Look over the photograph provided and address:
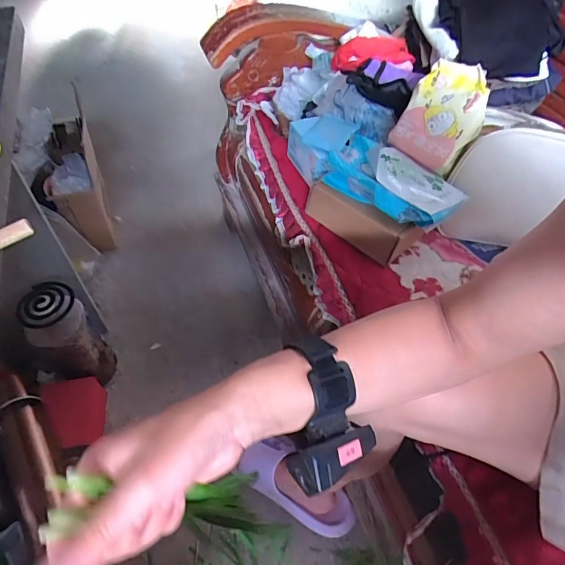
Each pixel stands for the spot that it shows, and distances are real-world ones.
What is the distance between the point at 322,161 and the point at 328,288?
0.23 m

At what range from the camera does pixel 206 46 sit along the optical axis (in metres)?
0.89

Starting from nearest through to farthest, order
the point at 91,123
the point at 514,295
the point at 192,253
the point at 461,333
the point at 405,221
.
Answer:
the point at 514,295, the point at 461,333, the point at 405,221, the point at 192,253, the point at 91,123

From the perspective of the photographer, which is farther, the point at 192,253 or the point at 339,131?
the point at 192,253

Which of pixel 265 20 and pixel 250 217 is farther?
pixel 250 217

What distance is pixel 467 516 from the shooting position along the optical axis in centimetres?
51.0

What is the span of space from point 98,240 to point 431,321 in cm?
99.1

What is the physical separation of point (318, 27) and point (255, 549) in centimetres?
107.0

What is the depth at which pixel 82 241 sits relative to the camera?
1036 millimetres

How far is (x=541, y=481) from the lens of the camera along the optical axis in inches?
16.67

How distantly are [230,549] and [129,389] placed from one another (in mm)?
370

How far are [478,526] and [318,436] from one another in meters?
0.33

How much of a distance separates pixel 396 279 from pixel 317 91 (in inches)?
19.69

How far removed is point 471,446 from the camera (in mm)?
432

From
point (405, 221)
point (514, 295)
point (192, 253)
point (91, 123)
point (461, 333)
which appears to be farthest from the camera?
point (91, 123)

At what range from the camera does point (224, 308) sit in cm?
101.4

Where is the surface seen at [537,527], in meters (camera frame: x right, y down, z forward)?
(0.271, 0.260, 0.436)

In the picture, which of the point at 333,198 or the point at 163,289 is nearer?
the point at 333,198

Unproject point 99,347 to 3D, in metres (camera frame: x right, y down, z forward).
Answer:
(-0.388, 0.137, 0.873)

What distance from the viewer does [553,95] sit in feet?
2.67

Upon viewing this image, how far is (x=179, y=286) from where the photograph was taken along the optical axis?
1.22 meters

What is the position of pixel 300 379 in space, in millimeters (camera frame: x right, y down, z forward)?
(13, 69, 293)

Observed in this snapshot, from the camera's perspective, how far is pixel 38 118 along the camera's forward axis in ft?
3.36
